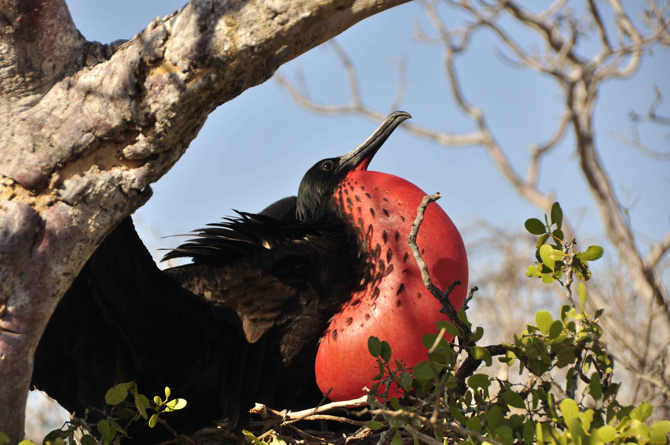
the frigatebird at pixel x=215, y=307 range from camera: 104.5 cm
